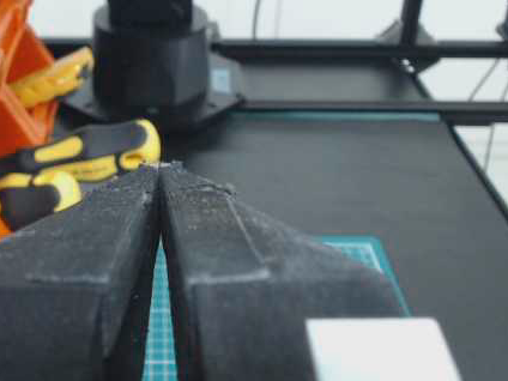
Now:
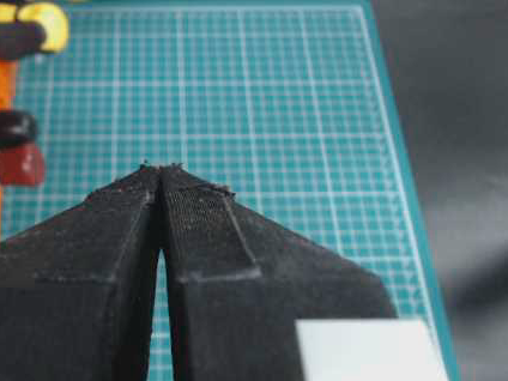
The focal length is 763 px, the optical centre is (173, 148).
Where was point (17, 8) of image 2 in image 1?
[32, 176]
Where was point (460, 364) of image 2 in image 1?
out of view
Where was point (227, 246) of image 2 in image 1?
on the gripper
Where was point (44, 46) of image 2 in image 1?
[57, 209]
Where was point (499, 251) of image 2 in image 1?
out of view
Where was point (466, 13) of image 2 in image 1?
[477, 251]
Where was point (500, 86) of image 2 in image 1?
out of view
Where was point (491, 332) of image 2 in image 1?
out of view
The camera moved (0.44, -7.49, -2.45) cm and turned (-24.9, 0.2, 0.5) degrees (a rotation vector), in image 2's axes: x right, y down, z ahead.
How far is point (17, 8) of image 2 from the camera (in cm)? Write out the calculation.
Same point in image 1: (32, 176)
Lens distortion: small
Without the rotation = (32, 176) rotated by (24.9, -0.2, -0.5) degrees = (16, -171)
Parallax in y = -171 - 8 = -179 px
Pixels from centre = -171 - 148 = -319 px
Depth = (focal length · move down - pixels from centre · move ahead) / parallax = (763 · (-7.49) - (-319) · (-2.45)) / (-179) = (-5714.87 - 781.55) / (-179) = -6496.42 / (-179) = 36.3 cm
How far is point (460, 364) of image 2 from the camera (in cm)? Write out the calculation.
Same point in image 1: out of view, so can't triangulate
Estimated depth ≈ 44.8 cm
